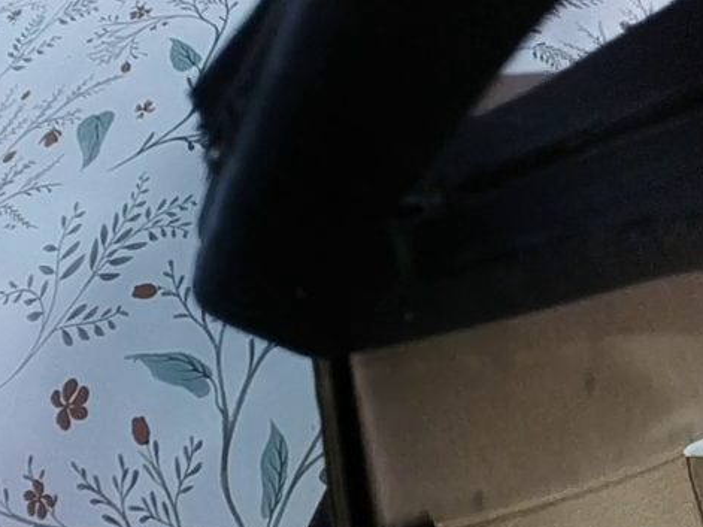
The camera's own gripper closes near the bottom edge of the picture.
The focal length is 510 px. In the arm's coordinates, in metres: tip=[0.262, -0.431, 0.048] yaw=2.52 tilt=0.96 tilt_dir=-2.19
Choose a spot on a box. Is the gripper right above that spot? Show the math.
Box: at (561, 466)
Going straight down, the gripper lands at: (371, 509)
Error right in the picture ≈ 0.058 m
Error up in the picture ≈ 0.011 m
Picture right, in the arm's axes = (cos(yaw), sin(yaw)) = (cos(2.52), sin(2.52)) = (-0.813, 0.582)
Picture up, in the arm's axes = (-sin(yaw), cos(yaw)) = (-0.582, -0.813)
Move = error right × picture right + error up × picture up = 0.058 × (-0.813, 0.582) + 0.011 × (-0.582, -0.813) = (-0.054, 0.025) m
Goal = tip + move = (0.262, -0.431) + (-0.054, 0.025) = (0.208, -0.406) m
Distance to move = √((-0.054)² + 0.025²) = 0.060 m
Lined up (within 0.02 m)? 0.060 ≥ 0.02, so no
